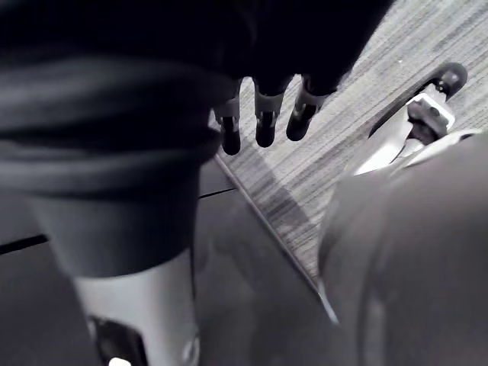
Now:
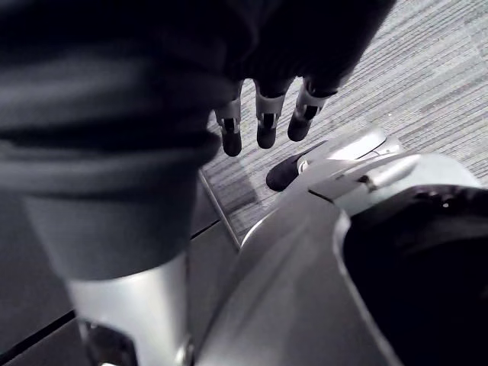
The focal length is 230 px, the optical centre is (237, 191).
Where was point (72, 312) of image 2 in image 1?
hidden
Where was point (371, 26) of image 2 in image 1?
on the gripper
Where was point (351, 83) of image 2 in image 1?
hidden
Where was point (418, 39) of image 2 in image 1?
out of view
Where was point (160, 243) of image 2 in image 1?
on the gripper
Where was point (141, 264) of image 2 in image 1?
on the gripper
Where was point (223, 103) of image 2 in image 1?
on the gripper
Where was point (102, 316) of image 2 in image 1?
moved
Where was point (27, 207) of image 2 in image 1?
on the gripper
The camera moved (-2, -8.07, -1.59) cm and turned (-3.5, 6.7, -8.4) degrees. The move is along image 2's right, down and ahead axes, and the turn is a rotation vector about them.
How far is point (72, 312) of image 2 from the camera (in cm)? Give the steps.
Same point in image 1: hidden, so can't triangulate
Depth ≈ 16.2 cm
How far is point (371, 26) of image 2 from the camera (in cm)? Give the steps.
Same point in image 1: it moves with the camera, so can't triangulate
Depth ≈ 8.2 cm
